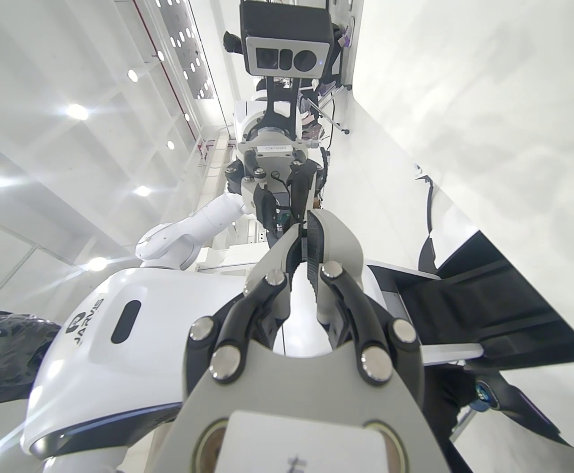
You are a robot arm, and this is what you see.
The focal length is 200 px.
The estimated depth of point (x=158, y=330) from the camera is thirty-four centimetres.
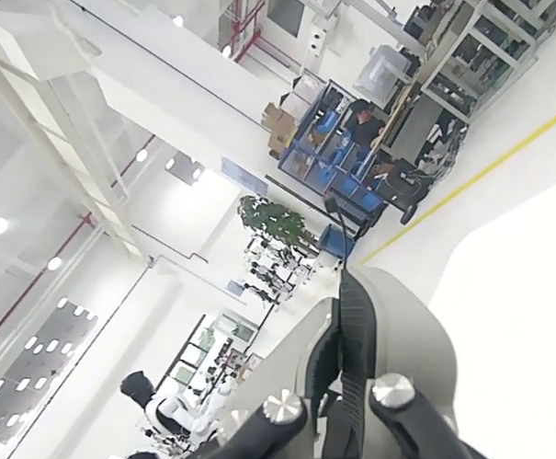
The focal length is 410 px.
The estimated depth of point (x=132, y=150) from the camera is seven hundred twelve centimetres.
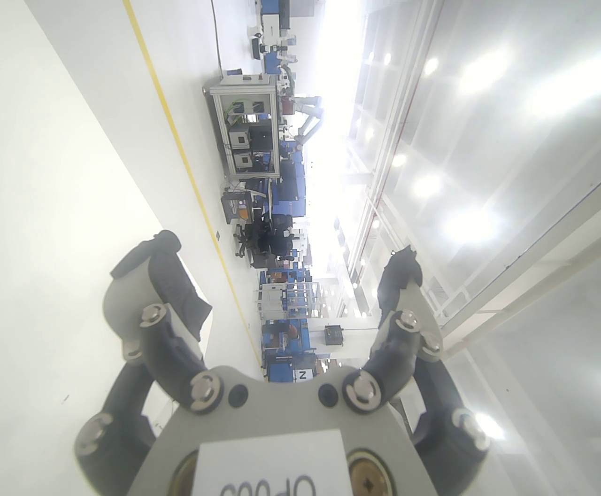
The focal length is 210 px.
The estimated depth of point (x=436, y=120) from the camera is three hundred ninety-two centimetres.
